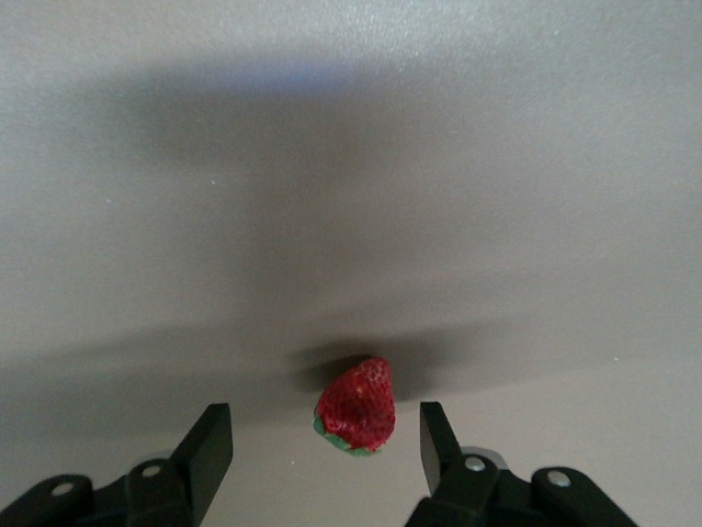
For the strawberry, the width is 3.2 cm.
